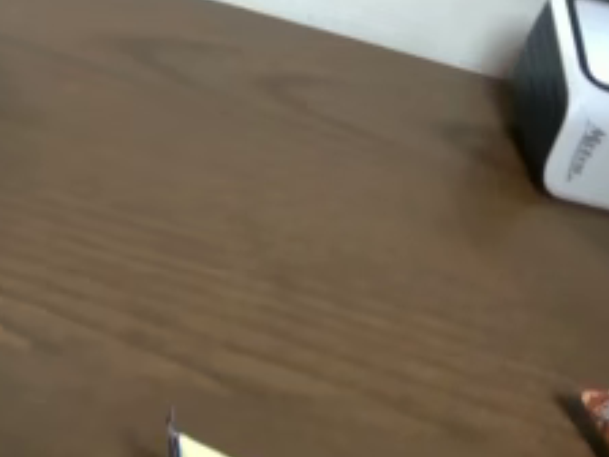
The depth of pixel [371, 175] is 47.6 centimeters.
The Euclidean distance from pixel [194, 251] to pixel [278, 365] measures 6.9 centimeters.
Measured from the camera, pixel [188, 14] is 56.0 centimeters away.
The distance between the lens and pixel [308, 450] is 31.2 centimeters.
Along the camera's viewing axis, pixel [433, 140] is 53.1 centimeters out.
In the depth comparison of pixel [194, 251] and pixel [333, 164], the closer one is pixel [194, 251].
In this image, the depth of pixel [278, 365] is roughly 33.9 centimeters.
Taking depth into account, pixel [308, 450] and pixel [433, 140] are 26.6 centimeters apart.
